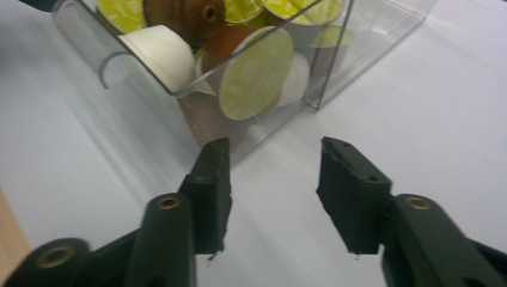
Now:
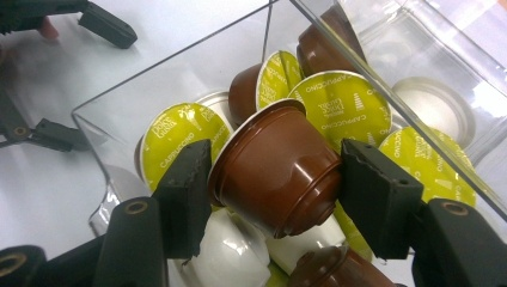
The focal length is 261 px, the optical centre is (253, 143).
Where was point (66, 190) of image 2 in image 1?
[48, 101]
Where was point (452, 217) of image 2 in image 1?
on the gripper
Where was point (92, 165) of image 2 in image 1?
[71, 84]
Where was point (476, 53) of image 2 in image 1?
out of view
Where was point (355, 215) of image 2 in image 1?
on the gripper
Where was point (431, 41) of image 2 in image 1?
out of view
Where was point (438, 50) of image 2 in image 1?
out of view
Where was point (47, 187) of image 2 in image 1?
[32, 101]
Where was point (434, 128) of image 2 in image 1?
out of view
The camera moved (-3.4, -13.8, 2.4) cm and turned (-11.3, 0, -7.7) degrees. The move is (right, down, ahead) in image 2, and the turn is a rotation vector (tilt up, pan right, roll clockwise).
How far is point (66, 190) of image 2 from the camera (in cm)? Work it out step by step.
In image 1: (48, 101)
Lens distortion: small
Without the rotation = (48, 101) rotated by (11.3, 0, 7.7) degrees = (46, 16)
Shift in y = 16 - 190 = -174 px
Pixels from centre = 16 - 143 = -127 px
Depth = (focal length * move down - pixels from centre * move ahead) / shift = (261 * (-13.8) - (-127) * 2.4) / (-174) = (-3601.8 - (-304.8)) / (-174) = -3297 / (-174) = 18.9 cm
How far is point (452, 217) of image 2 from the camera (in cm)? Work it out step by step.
In image 1: it moves with the camera, so can't triangulate
Depth ~ 6.1 cm
